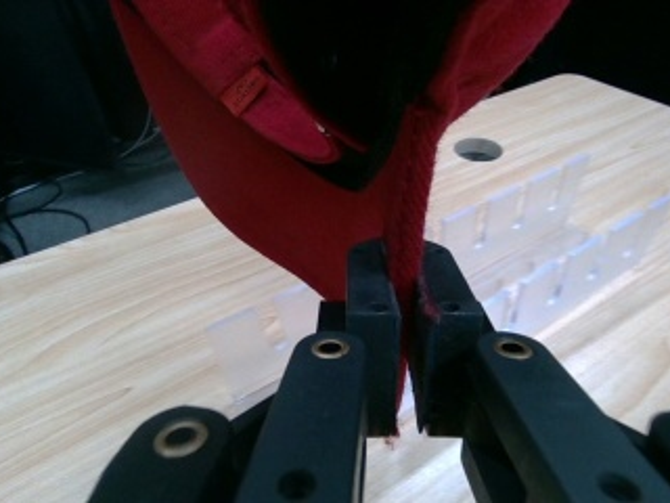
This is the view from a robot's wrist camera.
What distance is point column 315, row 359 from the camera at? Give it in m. 0.070m
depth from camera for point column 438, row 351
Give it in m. 0.079m
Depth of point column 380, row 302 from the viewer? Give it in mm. 81mm
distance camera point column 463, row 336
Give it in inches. 3.1in
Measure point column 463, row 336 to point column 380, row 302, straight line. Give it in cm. 1.6cm
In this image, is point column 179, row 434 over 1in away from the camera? yes
